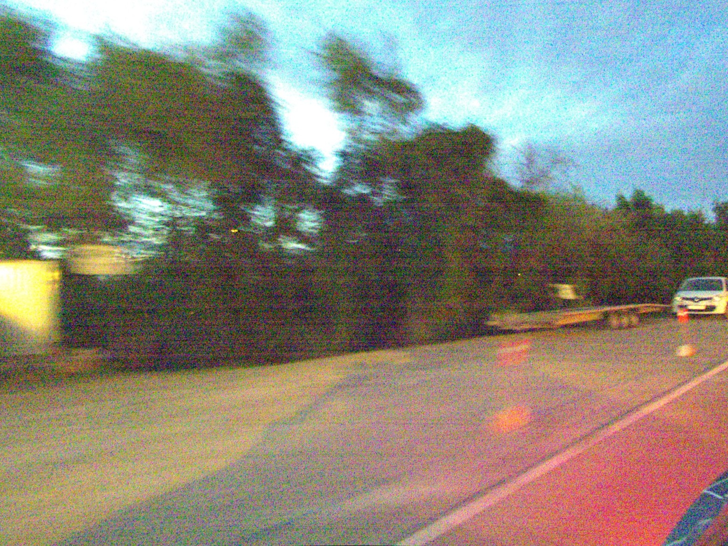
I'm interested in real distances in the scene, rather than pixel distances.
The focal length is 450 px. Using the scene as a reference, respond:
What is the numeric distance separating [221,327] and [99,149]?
526 cm

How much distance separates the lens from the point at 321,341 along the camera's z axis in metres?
12.4

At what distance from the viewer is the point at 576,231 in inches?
588

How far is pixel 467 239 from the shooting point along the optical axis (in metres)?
12.6

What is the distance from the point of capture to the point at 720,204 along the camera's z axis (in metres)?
31.7

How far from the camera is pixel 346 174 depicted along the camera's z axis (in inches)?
489

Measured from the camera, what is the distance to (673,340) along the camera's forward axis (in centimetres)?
1070

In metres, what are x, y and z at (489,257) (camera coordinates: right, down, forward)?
(3.78, -0.46, 13.65)

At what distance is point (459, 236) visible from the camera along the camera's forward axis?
488 inches

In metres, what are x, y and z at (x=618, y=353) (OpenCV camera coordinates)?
(4.99, 1.51, 8.99)

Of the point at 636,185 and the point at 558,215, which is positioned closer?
the point at 558,215

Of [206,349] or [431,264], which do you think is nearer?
[206,349]

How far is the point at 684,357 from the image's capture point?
8.42m

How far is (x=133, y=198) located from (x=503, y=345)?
28.4 ft

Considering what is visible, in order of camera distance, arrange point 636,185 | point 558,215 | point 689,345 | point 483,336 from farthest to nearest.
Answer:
point 636,185, point 558,215, point 483,336, point 689,345

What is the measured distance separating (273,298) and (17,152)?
791cm

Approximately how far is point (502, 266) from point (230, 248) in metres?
8.74

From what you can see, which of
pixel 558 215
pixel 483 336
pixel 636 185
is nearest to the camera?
pixel 483 336

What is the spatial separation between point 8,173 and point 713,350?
1326 cm

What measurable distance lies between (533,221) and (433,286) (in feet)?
12.7

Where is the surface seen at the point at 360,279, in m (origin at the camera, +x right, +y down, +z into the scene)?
(-0.10, 0.18, 13.78)

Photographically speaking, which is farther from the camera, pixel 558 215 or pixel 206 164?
pixel 558 215

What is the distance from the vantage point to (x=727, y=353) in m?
8.95
